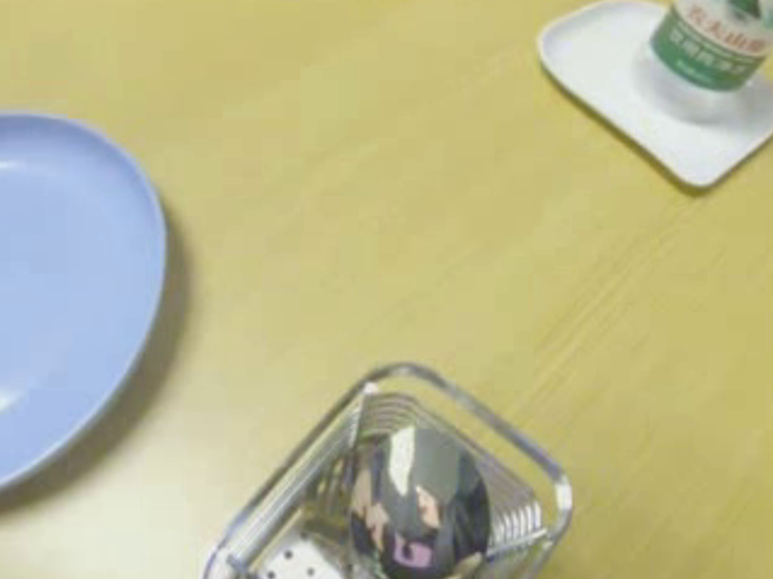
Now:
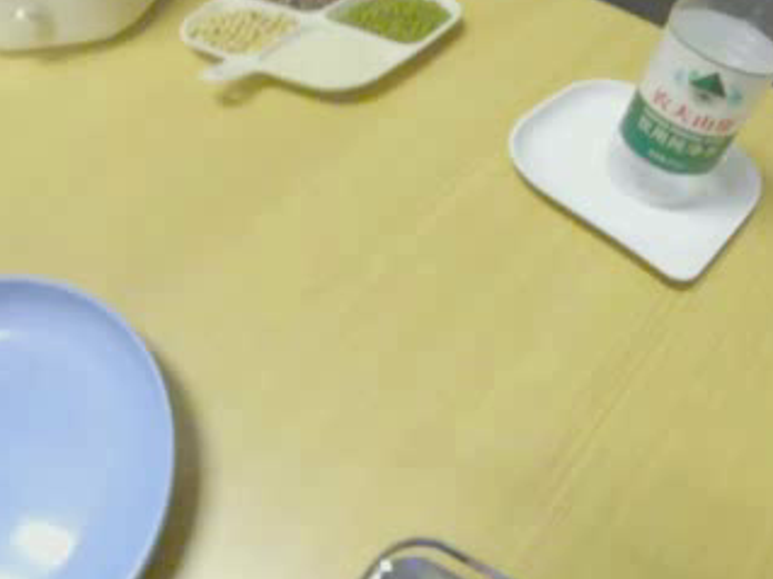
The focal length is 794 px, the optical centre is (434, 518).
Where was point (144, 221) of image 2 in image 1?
[165, 77]
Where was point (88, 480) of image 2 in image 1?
[70, 308]
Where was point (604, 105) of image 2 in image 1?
[637, 20]
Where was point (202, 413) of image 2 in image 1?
[195, 257]
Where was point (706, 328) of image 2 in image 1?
[714, 234]
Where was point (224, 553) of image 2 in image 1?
[199, 394]
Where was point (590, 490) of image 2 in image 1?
[578, 371]
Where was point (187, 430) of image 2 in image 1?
[178, 270]
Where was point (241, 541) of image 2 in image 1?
[218, 383]
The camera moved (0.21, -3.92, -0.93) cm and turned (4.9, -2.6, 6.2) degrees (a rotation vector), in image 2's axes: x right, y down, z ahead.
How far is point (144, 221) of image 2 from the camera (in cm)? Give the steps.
Match in image 1: (165, 77)
Lens distortion: too large to triangulate
Depth by eye: about 38.1 cm
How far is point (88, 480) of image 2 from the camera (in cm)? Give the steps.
Match in image 1: (70, 308)
Lens distortion: too large to triangulate
Depth by eye: about 33.3 cm
